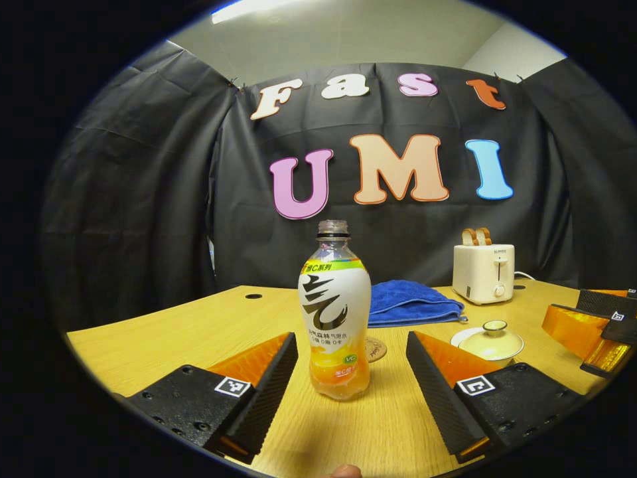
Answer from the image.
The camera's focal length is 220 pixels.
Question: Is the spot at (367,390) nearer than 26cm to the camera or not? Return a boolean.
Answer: true

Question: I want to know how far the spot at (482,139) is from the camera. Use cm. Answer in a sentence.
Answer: The spot at (482,139) sits 56.9cm from the camera.

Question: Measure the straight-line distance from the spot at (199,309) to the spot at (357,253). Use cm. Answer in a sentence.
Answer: A string stretched from the spot at (199,309) to the spot at (357,253) would measure 53.2cm.

